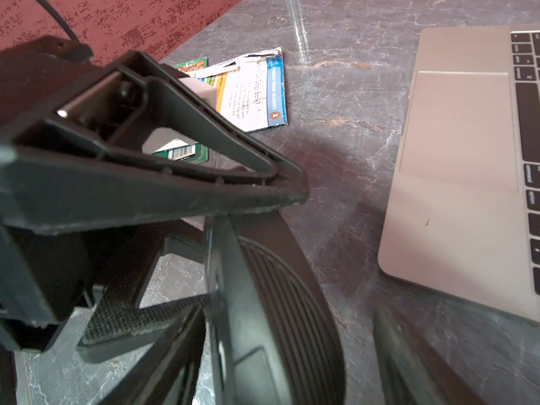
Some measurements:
The laptop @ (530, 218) lies to the gripper's right.
The fingertips would draw level with the laptop after a forward move of 9 cm.
